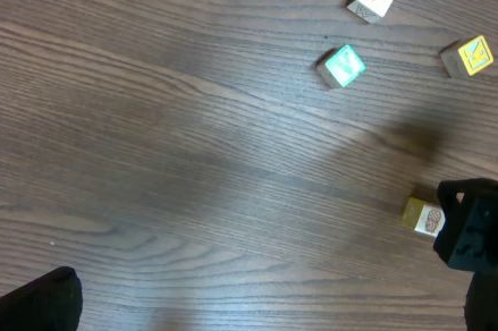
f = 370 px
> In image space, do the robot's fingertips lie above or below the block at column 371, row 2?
In the image, the robot's fingertips are below the block at column 371, row 2.
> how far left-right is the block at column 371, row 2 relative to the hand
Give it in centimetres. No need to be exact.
That's 9 centimetres to the right.
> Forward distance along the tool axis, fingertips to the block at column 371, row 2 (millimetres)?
Around 295 millimetres to go.
